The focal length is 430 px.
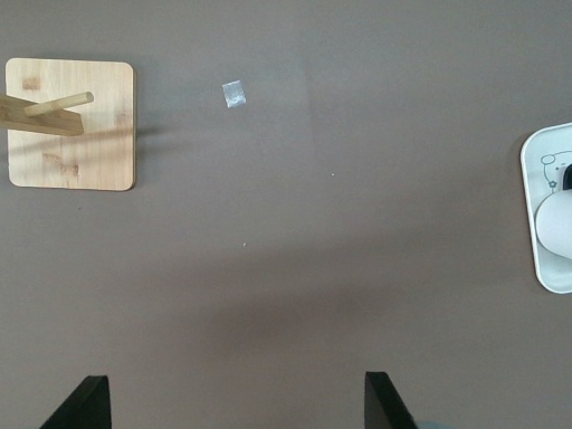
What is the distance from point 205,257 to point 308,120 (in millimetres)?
222

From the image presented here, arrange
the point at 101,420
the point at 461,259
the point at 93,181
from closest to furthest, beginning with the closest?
1. the point at 101,420
2. the point at 93,181
3. the point at 461,259

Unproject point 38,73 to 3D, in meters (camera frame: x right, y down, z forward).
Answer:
(-0.308, -0.176, 0.523)

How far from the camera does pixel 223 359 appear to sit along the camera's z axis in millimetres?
581

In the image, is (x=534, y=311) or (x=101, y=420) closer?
(x=101, y=420)

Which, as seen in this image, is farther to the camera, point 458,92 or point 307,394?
point 307,394

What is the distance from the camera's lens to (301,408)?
59.3 centimetres

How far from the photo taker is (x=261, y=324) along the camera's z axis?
578 millimetres

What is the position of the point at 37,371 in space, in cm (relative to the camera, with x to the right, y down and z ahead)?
(-34.2, 21.6, 57.3)

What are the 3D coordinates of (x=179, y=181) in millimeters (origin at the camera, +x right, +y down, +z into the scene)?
(-138, -42, 553)

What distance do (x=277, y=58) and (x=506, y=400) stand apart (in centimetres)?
55.3

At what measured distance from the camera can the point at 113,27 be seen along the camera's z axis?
1.733 feet

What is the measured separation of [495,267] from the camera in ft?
1.908

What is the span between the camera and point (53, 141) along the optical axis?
534 millimetres

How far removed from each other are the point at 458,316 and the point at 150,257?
0.419 meters

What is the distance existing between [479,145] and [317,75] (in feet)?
0.740

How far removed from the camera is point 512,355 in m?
0.596

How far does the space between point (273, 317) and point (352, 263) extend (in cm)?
12.8

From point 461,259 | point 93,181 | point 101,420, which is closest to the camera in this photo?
point 101,420

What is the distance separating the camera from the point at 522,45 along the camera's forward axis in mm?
550

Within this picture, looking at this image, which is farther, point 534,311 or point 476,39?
point 534,311

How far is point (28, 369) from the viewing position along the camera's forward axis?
573mm

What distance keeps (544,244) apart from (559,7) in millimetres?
293
